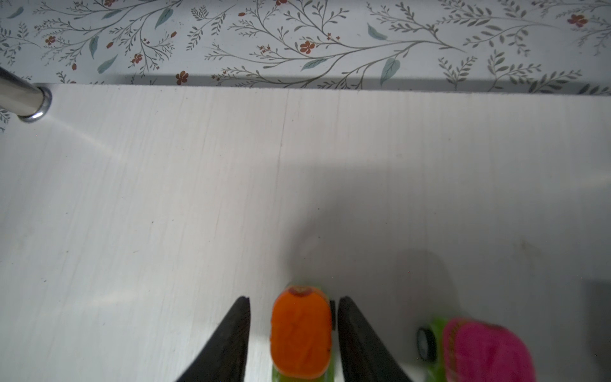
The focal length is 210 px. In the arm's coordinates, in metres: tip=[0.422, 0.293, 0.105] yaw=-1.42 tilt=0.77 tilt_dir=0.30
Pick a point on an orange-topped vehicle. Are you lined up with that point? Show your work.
Orange-topped vehicle: pixel (301, 333)
Spot straight below the gripper: (292, 308)
Gap right in the picture ≈ 0.004 m
Gap up in the picture ≈ -0.006 m
Picture right, in the arm's axes = (cos(yaw), sin(yaw)) = (cos(-1.42), sin(-1.42)) = (0.150, -0.989)
Picture up, in the arm's axes = (-sin(yaw), cos(yaw)) = (0.989, 0.150)
Move = gap right * picture right + gap up * picture up = 0.004 * (0.150, -0.989) + (-0.006) * (0.989, 0.150) = (-0.005, -0.005) m
Goal = tip + move = (0.422, 0.293) + (-0.005, -0.005) = (0.417, 0.288) m
Length of the move = sqrt((-0.005)^2 + (-0.005)^2) = 0.007 m
Lined up (within 0.02 m)? 0.007 < 0.02, so yes
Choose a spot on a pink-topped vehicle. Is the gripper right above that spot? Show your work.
Pink-topped vehicle: pixel (482, 350)
Spot straight below the gripper: (292, 308)
Gap right in the picture ≈ 0.070 m
Gap up in the picture ≈ -0.010 m
Picture right, in the arm's axes = (cos(yaw), sin(yaw)) = (cos(-1.42), sin(-1.42)) = (0.150, -0.989)
Picture up, in the arm's axes = (-sin(yaw), cos(yaw)) = (0.989, 0.150)
Move = gap right * picture right + gap up * picture up = 0.070 * (0.150, -0.989) + (-0.010) * (0.989, 0.150) = (0.001, -0.071) m
Goal = tip + move = (0.422, 0.293) + (0.001, -0.071) = (0.423, 0.222) m
Length of the move = sqrt(0.001^2 + (-0.071)^2) = 0.071 m
Lined up (within 0.02 m)? 0.071 >= 0.02, so no
